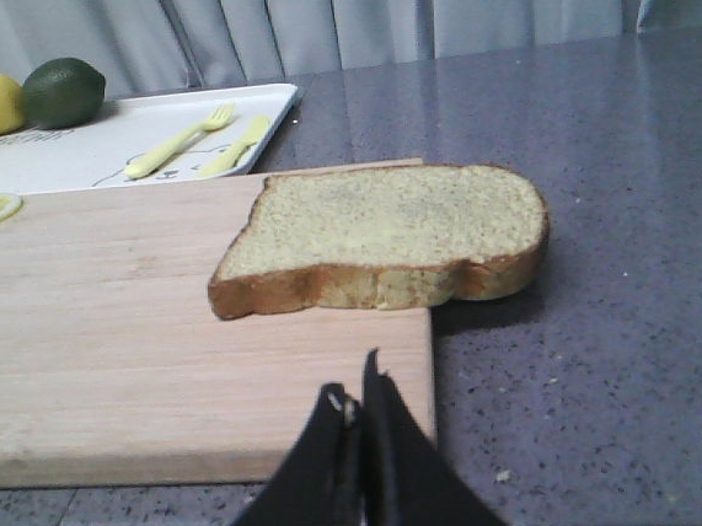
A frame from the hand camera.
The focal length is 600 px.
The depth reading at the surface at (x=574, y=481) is 18 centimeters.
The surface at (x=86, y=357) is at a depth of 25 centimeters.
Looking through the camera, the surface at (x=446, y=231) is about 26 centimeters away.
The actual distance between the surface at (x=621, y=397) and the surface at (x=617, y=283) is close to 7 centimeters.
